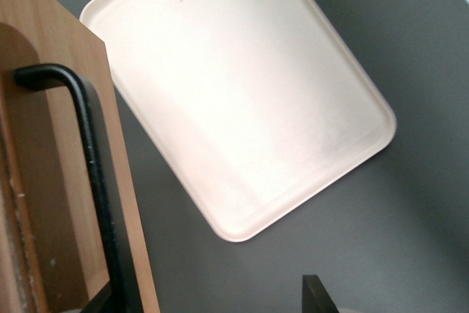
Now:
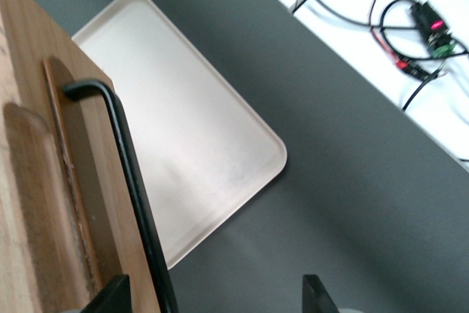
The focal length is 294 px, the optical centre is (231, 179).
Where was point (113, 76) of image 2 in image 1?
[195, 9]
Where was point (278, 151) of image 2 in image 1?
[384, 122]
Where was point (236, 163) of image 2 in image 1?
[333, 131]
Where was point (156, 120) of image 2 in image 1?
[243, 70]
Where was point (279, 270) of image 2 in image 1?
[364, 254]
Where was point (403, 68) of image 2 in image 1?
out of view
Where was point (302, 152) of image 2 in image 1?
[411, 127]
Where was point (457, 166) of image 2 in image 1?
out of view
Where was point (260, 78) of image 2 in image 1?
[374, 31]
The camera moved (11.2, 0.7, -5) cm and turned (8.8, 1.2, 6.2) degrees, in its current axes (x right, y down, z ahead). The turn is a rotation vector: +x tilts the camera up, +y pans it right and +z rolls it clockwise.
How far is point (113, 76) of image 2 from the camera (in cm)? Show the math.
Same point in image 1: (195, 9)
Lens distortion: small
Corrected for the turn = (195, 9) rotated by (-8.8, -1.2, -6.2) degrees = (177, 69)
Disparity in x = 177 − 113 = 64 px
Pixels from centre = 177 − 231 = -54 px
Depth = (focal length × move right − pixels from centre × move ahead) / disparity = (294 × 11.2 − (-54) × (-5)) / 64 = (3292.8 − 270) / 64 = 3022.8 / 64 = 47.2 cm
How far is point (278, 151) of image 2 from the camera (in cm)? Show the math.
Same point in image 1: (384, 122)
Lens distortion: small
Corrected for the turn = (384, 122) rotated by (-8.8, -1.2, -6.2) degrees = (369, 153)
Disparity in x = 369 − 278 = 91 px
Pixels from centre = 369 − 231 = 138 px
Depth = (focal length × move right − pixels from centre × move ahead) / disparity = (294 × 11.2 − 138 × (-5)) / 91 = (3292.8 − (-690)) / 91 = 3982.8 / 91 = 43.8 cm
